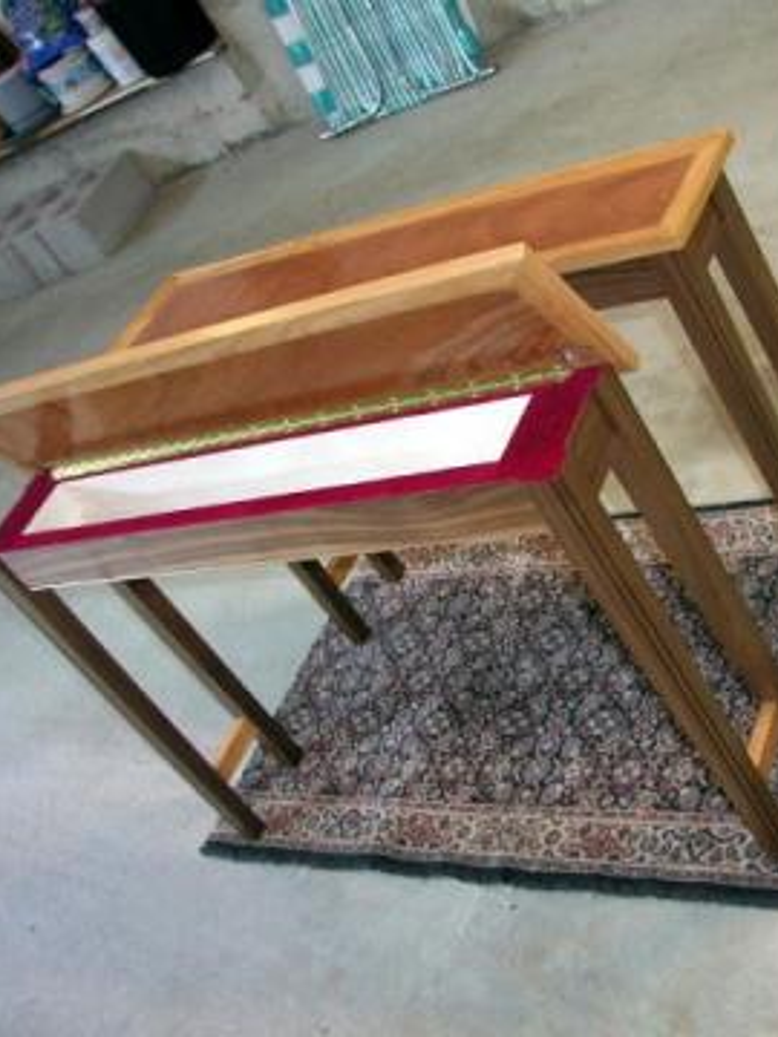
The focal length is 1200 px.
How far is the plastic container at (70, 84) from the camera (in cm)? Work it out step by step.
Opposite edges: (57, 57), (92, 104)
True size ≈ 24.5 cm
Apparent size = √((92 − 57)² + (104 − 57)²) = 59 px
Distance = focal length × true size / apparent size = 1200 × 24.5 / 59 = 498.3 cm
